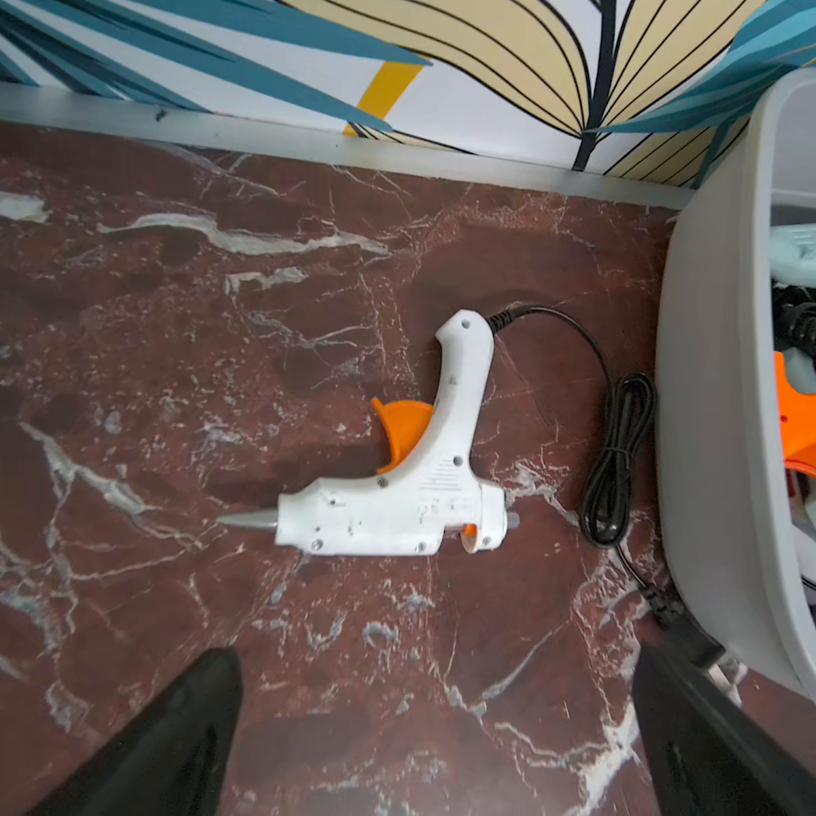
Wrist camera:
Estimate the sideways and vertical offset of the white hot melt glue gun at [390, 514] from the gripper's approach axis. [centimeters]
Aligning the claw with the white hot melt glue gun at [390, 514] in the gripper's frame takes 2.0 centimeters to the left and 4.1 centimeters down.
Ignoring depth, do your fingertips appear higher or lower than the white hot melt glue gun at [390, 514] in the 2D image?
The fingertips are lower in the 2D image.
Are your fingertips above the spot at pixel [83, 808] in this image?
Yes.
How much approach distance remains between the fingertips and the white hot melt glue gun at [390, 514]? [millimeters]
Along where the gripper points, the separation between its tips and the white hot melt glue gun at [390, 514] is 94 millimeters.
